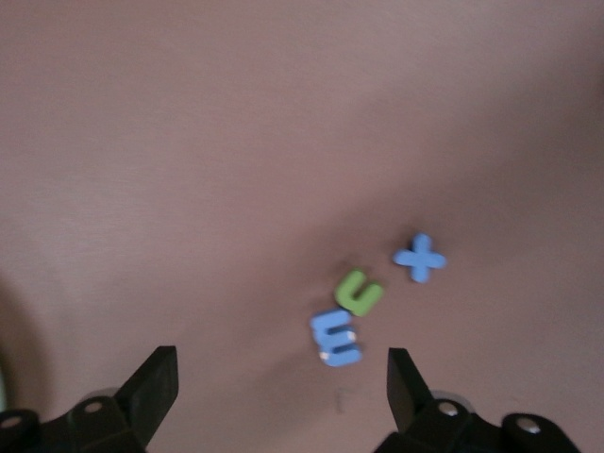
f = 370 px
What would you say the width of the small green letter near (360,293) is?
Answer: Around 26 mm, I'd say.
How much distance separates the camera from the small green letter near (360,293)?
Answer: 232 mm from the camera.
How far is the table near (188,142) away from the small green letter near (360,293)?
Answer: Approximately 139 mm.
